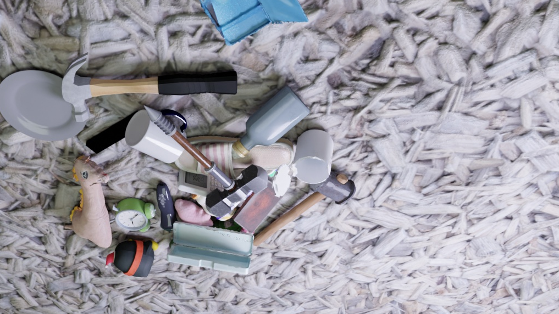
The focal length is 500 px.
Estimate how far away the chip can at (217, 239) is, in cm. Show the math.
Edge pixels: (172, 232), (252, 246)
Real size across the view ≈ 20.7 cm
Size in the image = √((252 − 172)² + (246 − 232)²) = 81 px
Depth = focal length × real size ÷ size in the image = 500 × 20.7 ÷ 81 = 127.8 cm
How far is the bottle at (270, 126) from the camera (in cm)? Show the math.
Edge pixels: (232, 156), (300, 98)
Real size across the view ≈ 17.6 cm
Size in the image = √((300 − 232)² + (156 − 98)²) = 89 px
Depth = focal length × real size ÷ size in the image = 500 × 17.6 ÷ 89 = 98.9 cm
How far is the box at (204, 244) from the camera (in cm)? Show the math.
Edge pixels: (172, 240), (251, 254)
Real size across the view ≈ 19.1 cm
Size in the image = √((251 − 172)² + (254 − 240)²) = 80 px
Depth = focal length × real size ÷ size in the image = 500 × 19.1 ÷ 80 = 119.4 cm
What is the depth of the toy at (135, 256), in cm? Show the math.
Edge pixels: (106, 258), (154, 258)
Real size across the view ≈ 12.6 cm
Size in the image = 154 − 106 = 48 px
Depth = focal length × real size ÷ size in the image = 500 × 12.6 ÷ 48 = 131.2 cm
